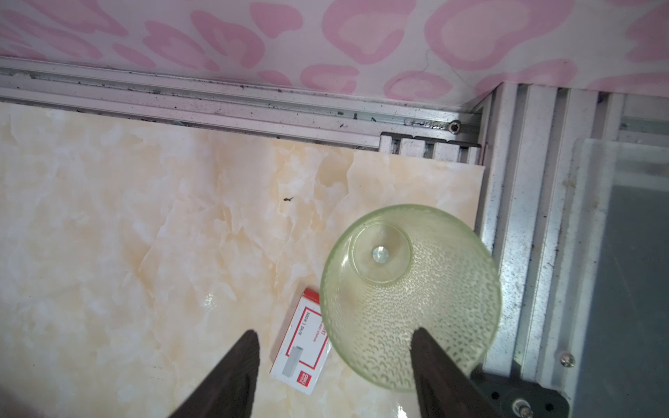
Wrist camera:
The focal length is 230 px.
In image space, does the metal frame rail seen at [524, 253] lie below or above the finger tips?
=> Above
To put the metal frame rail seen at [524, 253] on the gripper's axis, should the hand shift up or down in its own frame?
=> Down
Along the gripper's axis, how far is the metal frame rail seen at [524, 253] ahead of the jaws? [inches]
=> Roughly 3.7 in
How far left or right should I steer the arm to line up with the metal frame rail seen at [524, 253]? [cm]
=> 15.5 cm right
